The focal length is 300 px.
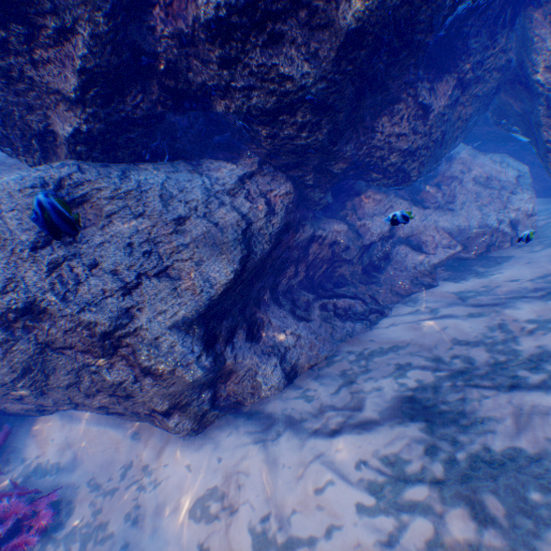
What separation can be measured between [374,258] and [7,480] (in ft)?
24.1

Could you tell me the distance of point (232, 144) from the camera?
486 cm

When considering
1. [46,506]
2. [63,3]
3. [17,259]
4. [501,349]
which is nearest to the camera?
[63,3]

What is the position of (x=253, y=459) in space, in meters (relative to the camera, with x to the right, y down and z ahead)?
(-0.26, 2.13, 3.48)

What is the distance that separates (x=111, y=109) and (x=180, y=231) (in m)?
1.51

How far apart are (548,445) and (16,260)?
5.21m

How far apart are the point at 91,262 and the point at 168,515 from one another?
3024 mm

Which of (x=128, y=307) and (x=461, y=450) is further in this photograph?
(x=128, y=307)

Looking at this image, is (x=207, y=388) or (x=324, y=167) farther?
(x=324, y=167)

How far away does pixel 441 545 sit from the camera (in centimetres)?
211

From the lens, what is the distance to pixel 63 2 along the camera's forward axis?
240 cm

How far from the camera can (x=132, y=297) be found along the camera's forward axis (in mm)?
3565

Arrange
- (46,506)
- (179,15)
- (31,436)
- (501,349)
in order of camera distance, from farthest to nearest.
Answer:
(31,436)
(46,506)
(501,349)
(179,15)

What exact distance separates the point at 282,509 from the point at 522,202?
7.13 meters

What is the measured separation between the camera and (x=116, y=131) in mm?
3371

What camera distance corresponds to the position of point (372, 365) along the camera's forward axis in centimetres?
408

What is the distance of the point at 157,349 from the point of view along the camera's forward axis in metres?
3.74

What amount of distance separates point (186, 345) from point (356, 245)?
4.17 metres

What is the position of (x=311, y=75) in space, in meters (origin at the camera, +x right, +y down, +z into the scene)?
(0.38, -2.13, 3.18)

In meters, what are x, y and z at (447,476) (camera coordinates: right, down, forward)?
(1.38, 1.62, 2.47)

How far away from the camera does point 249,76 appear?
3.11 meters

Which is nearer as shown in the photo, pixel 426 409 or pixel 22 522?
pixel 426 409

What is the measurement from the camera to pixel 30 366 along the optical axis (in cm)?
363
